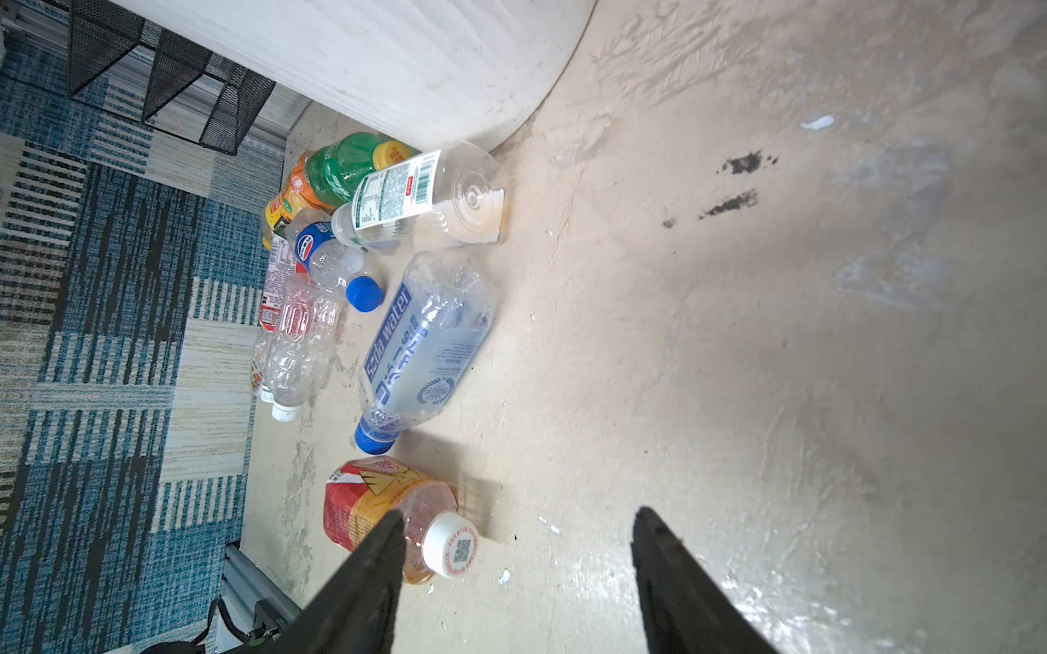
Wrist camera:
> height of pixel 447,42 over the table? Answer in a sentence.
Relative to the table, the height of pixel 447,42 is 8.0 cm.
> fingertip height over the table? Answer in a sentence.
The tool tip's height over the table is 10.8 cm.
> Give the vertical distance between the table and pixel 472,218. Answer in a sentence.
Relative to the table, the height of pixel 472,218 is 3.4 cm.
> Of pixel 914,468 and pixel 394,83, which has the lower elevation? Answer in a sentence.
The one that's lower is pixel 914,468.
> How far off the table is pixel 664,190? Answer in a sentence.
Relative to the table, the height of pixel 664,190 is 0.0 cm.
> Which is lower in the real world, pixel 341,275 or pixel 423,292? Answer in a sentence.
Of pixel 341,275 and pixel 423,292, pixel 341,275 is lower.
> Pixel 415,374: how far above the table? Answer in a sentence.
Measured up from the table, pixel 415,374 is at 4.5 cm.
